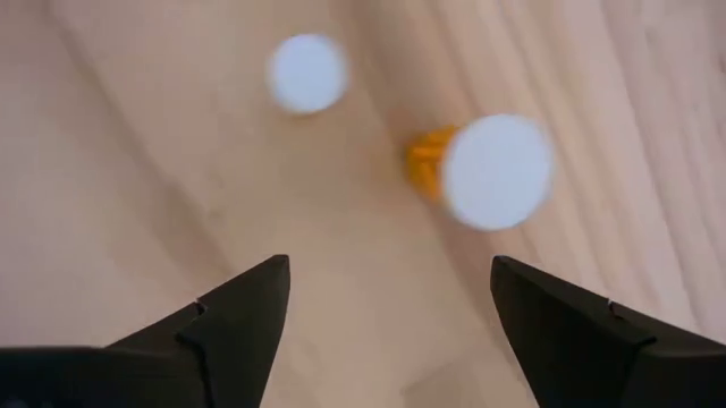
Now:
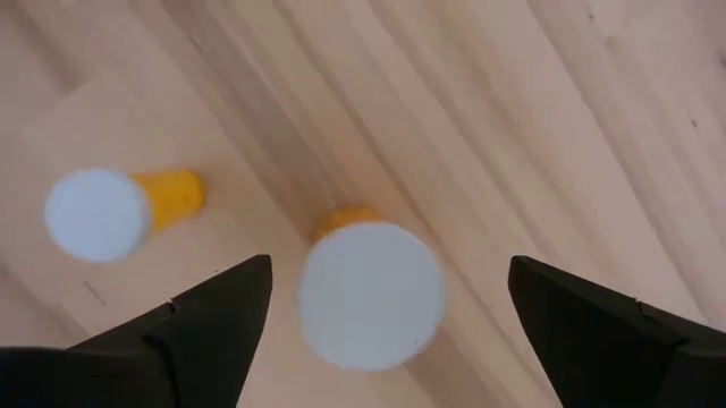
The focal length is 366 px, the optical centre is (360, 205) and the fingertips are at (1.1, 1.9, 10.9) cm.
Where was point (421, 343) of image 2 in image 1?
[526, 212]
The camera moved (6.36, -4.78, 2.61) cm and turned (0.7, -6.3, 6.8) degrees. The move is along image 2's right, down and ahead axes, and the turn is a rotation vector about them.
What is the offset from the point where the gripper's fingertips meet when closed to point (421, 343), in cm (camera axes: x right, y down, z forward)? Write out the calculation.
In image 1: (526, 212)
Lens distortion: small
With the camera's turn undone = (526, 212) rotated by (-0.7, 6.3, -6.8) degrees = (577, 194)
Shift in x = 577 - 421 = 156 px
Pixels from centre = 577 - 360 = 217 px
Depth = (focal length × move right - pixels from centre × move ahead) / shift = (366 × 6.36 - 217 × 2.61) / 156 = (2327.76 - 566.37) / 156 = 1761.39 / 156 = 11.3 cm
Right of the camera = (x - centre x) × depth / focal length = (421 - 360) × 11.3 / 366 = 1.9 cm
Down from the camera = (y - centre y) × depth / focal length = (343 - 205) × 11.3 / 366 = 4.3 cm
From the fingertips = (right, down, depth) - fingertips = (1.9, 4.3, 11.3) - (1.1, 1.9, 10.9) = (0.8, 2.4, 0.4) cm
If I closed now, would that point be between the fingertips? no
